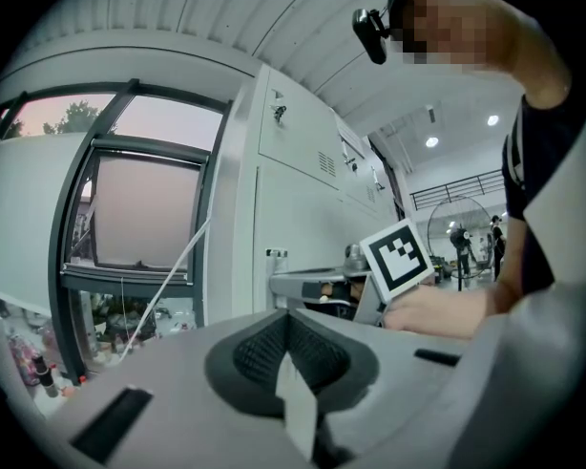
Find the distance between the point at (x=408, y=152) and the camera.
4.176 metres or so.
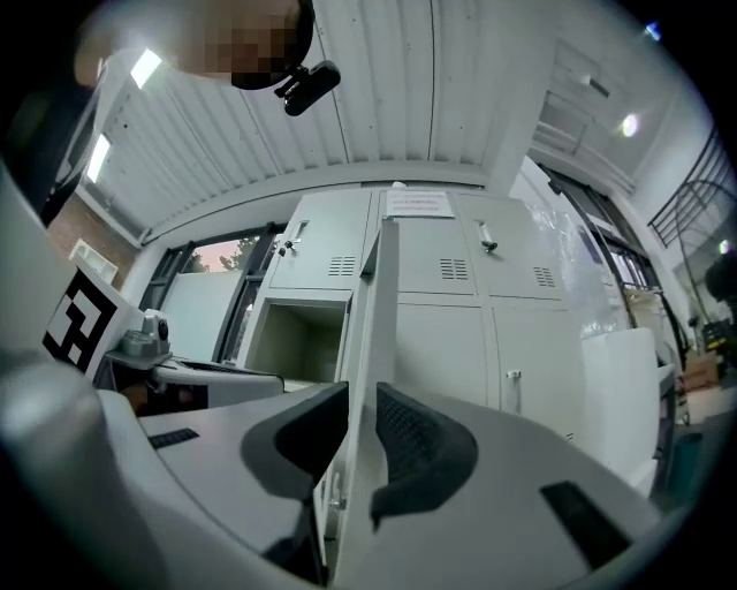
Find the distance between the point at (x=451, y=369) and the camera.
0.310 metres or so.
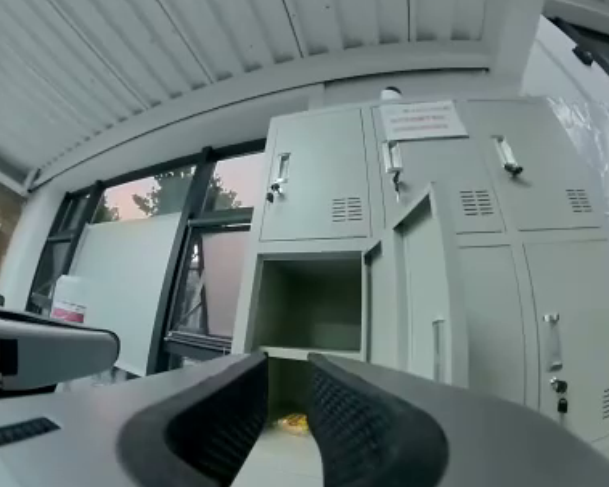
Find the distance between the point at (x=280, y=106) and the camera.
1.499 metres or so.
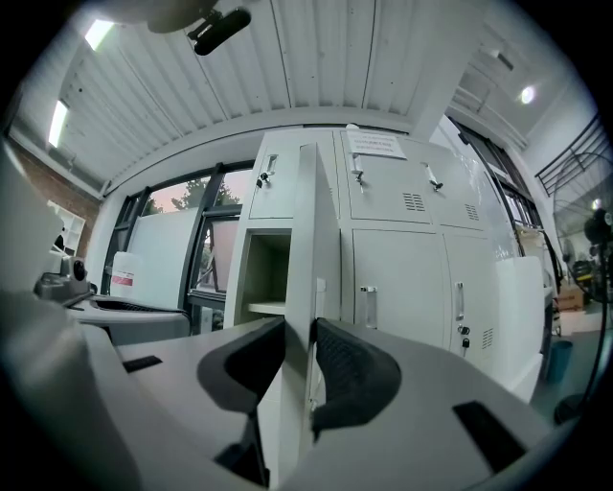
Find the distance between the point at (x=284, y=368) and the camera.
0.094 metres or so.
